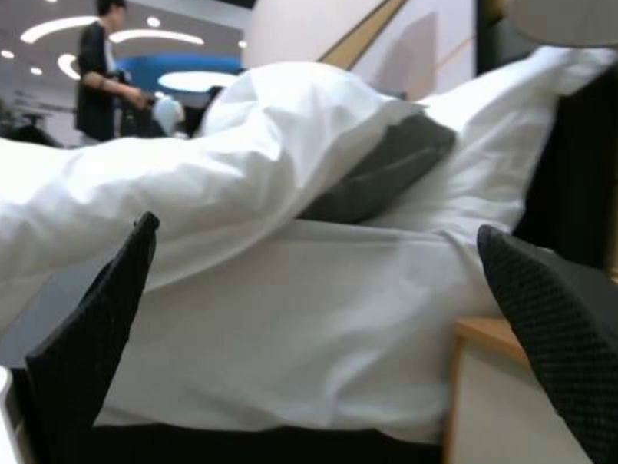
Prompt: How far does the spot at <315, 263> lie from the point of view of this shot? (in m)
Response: The depth is 0.555 meters.

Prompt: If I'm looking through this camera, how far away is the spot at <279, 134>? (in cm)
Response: The camera is 53.6 centimeters from the spot at <279, 134>.

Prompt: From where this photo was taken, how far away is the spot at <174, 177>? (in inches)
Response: Roughly 16.9 inches from the viewpoint.

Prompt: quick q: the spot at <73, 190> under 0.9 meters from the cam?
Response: Yes

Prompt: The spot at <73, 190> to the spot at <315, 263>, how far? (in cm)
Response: Roughly 32.0 centimeters in a straight line.

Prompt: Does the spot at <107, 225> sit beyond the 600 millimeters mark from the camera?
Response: No

